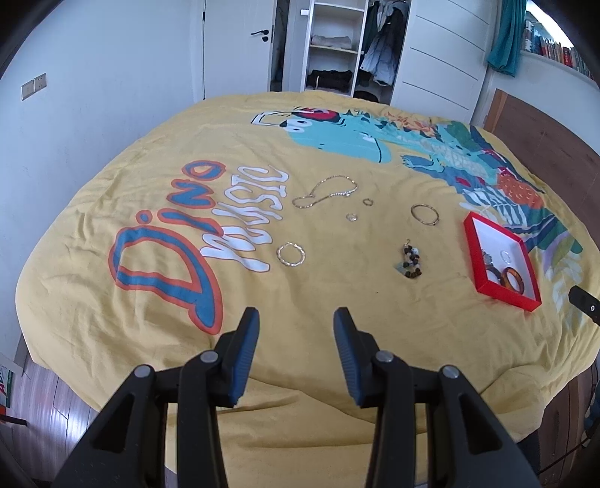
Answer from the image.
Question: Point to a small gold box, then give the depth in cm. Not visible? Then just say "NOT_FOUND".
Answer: NOT_FOUND

